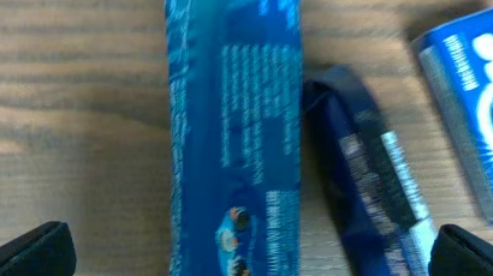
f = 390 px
In the wrist camera image, what side-to-side and up-down translation aligns the tool tip with the blue packet at (235, 42)? Measure in meters. Positive means right and down.

-0.004, -0.036

